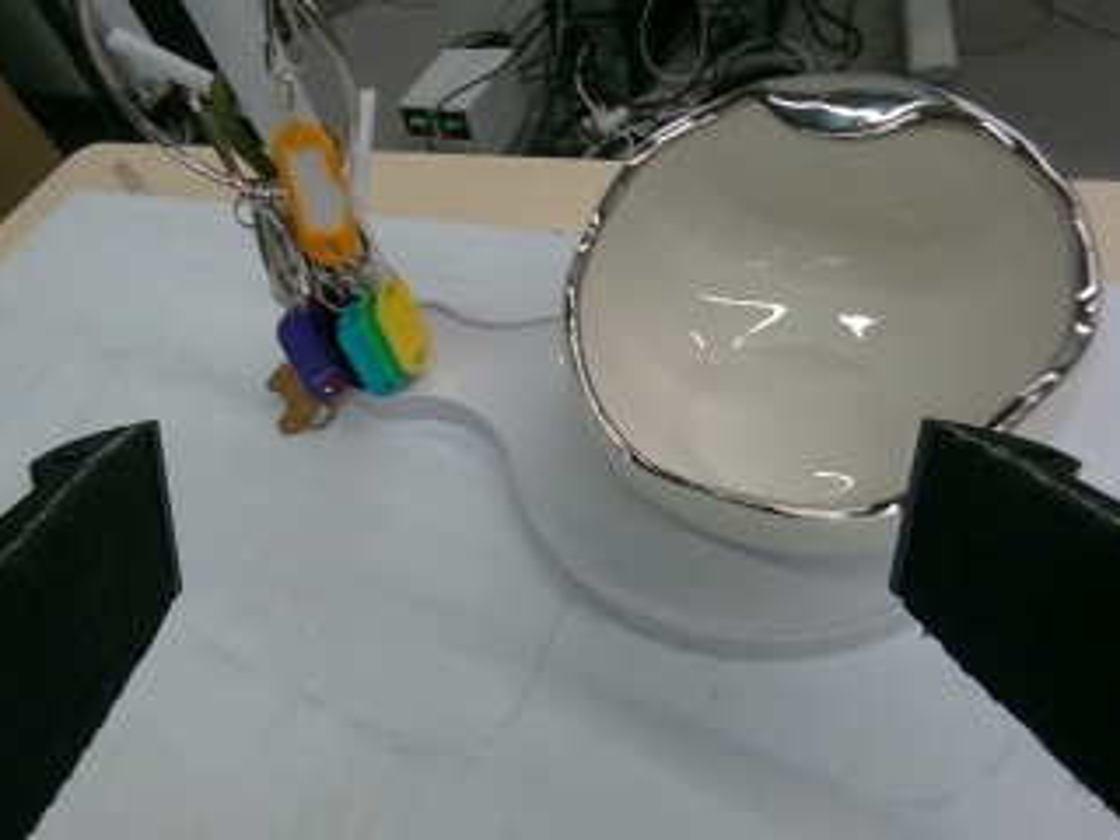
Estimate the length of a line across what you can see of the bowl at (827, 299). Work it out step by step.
Physical size ≈ 12.5 cm
Edge pixels: (630, 474), (1000, 122)
Size in the image = √((1000 - 630)² + (474 - 122)²) = 511 px
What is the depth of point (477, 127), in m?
1.43
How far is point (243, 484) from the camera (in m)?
0.34
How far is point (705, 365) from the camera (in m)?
0.26
